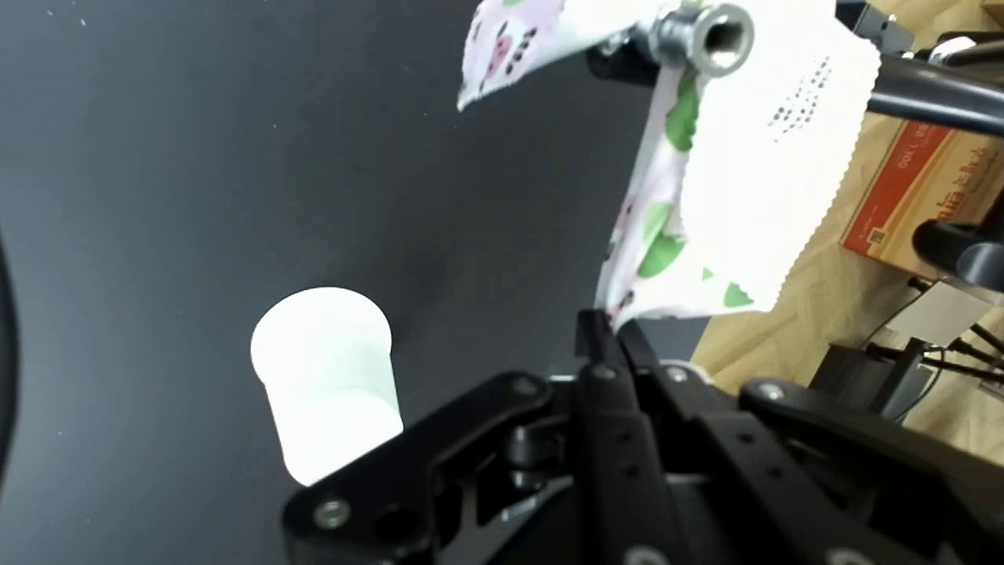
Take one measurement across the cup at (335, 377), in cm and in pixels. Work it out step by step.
True span ≈ 7.3 cm
Edge pixels: (268, 400), (390, 360)
Span in pixels = √((390 - 268)² + (400 - 360)²) = 128 px
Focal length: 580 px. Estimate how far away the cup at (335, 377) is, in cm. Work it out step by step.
Depth = focal length · true span / span in pixels = 580 · 7.3 / 128 = 33.1 cm
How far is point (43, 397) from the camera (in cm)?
33.8
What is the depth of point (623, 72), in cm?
15.4
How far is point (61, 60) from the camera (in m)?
0.282
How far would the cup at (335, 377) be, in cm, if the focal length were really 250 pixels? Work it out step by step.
Depth = focal length · true span / span in pixels = 250 · 7.3 / 128 = 14.3 cm
